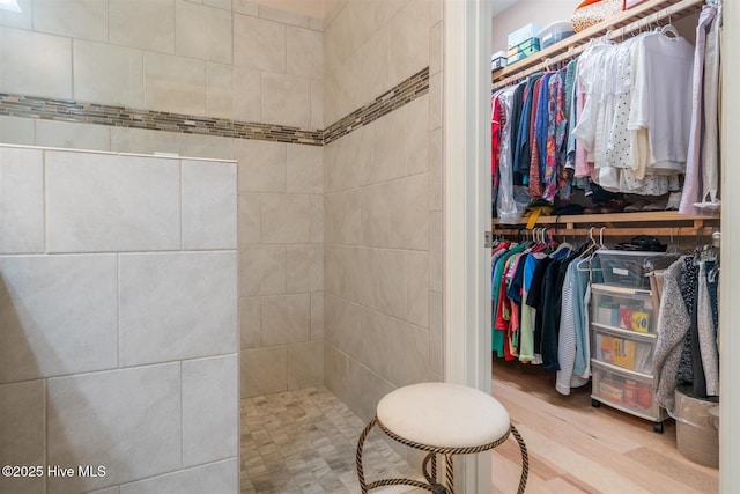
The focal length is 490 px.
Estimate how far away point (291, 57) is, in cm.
275.2
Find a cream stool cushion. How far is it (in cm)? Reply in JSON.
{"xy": [443, 415], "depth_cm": 140.9}
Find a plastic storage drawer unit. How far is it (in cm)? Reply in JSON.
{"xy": [631, 266], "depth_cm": 262.3}
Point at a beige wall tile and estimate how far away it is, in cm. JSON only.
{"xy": [111, 203], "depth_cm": 135.0}
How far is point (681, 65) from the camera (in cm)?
239.4
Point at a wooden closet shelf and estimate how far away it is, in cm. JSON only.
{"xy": [621, 225], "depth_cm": 286.7}
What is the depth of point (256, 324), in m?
2.70
